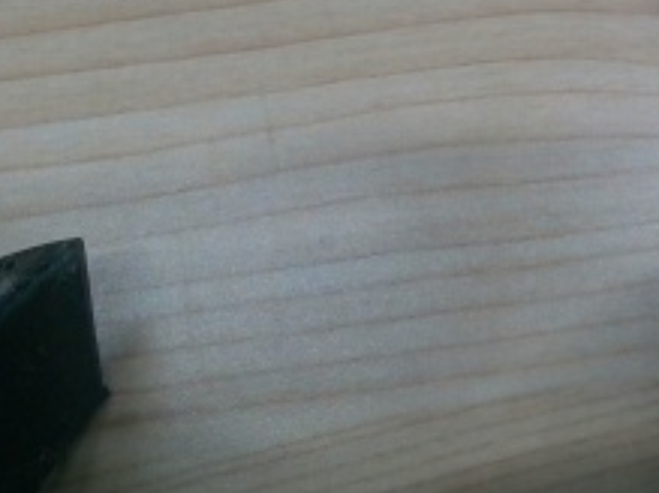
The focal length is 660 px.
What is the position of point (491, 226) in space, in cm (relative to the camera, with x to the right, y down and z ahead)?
(2.7, -0.3, 10.6)

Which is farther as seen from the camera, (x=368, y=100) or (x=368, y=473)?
(x=368, y=100)

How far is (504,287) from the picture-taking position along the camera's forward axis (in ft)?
0.332

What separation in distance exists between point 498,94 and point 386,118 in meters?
0.021

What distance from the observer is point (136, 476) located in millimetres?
92

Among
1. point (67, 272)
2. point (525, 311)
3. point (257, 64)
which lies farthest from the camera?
point (257, 64)

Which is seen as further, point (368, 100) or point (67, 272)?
point (368, 100)

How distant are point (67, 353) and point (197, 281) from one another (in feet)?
0.098

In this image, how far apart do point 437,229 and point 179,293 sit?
0.139 feet

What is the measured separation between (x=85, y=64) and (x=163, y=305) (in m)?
0.051

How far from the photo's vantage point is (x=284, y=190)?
0.360ft

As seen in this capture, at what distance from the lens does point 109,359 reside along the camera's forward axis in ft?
0.324

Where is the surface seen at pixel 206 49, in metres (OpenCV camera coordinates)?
(-0.023, -0.037, 0.123)

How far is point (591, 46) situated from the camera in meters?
0.121

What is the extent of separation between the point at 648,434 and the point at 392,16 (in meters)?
0.085

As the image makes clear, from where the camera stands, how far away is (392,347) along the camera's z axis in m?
0.098

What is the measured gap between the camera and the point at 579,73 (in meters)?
0.118

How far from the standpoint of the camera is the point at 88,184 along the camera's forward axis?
0.366ft

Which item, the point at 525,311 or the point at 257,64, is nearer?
the point at 525,311

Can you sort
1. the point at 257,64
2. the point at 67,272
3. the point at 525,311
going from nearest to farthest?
1. the point at 67,272
2. the point at 525,311
3. the point at 257,64

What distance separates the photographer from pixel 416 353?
3.84 inches

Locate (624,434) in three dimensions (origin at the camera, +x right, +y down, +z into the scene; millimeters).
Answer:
(42, 27, 91)
